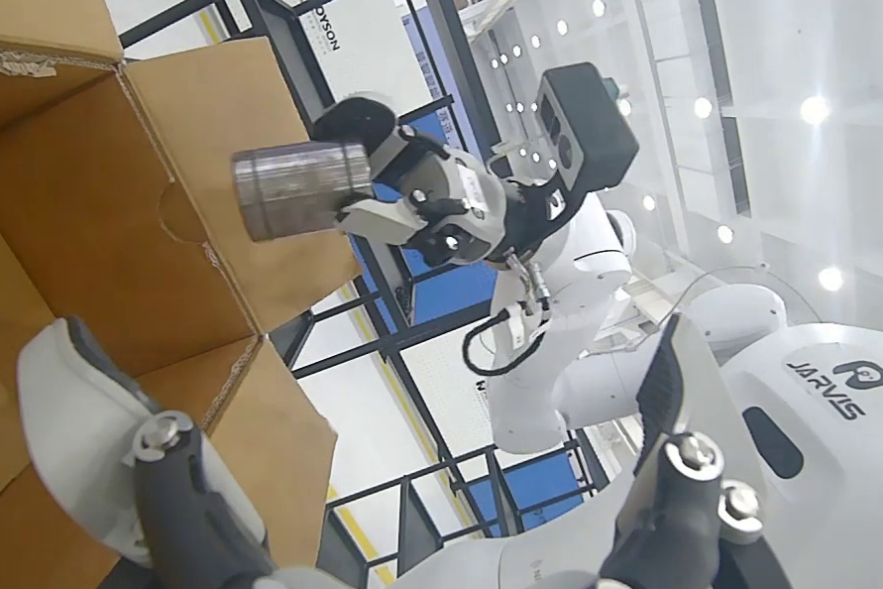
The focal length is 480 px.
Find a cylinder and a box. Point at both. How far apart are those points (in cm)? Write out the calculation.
Cylinder: pixel (291, 190), depth ≈ 24.6 cm
Box: pixel (14, 179), depth ≈ 34.5 cm
Offset across the image ≈ 24.9 cm
Depth offset = 34.5 - 24.6 = 9.9 cm
Straight-line distance = sqrt(offset across the image^2 + depth offset^2) = sqrt(24.9^2 + 9.9^2) = 26.8 cm
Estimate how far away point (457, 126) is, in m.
2.982
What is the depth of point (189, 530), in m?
0.071
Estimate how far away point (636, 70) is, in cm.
530.5
